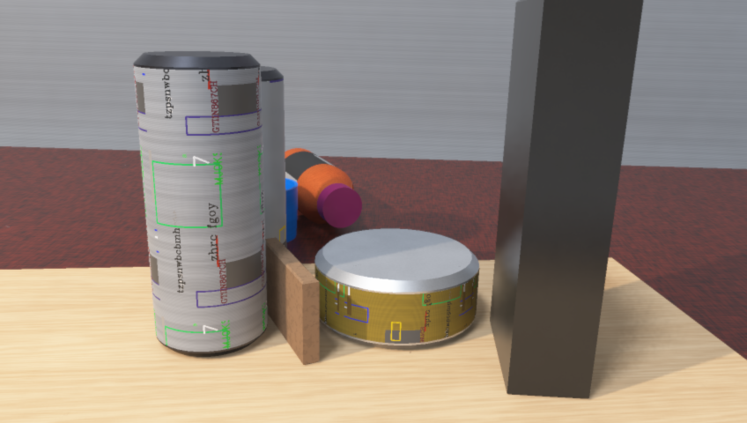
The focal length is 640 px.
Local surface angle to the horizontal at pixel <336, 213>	90 deg
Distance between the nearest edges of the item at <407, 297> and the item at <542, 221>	0.3 inches
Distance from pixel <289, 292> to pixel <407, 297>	2.1 inches
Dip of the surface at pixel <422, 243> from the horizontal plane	0 deg
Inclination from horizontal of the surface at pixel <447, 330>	90 deg
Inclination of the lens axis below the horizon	17 deg
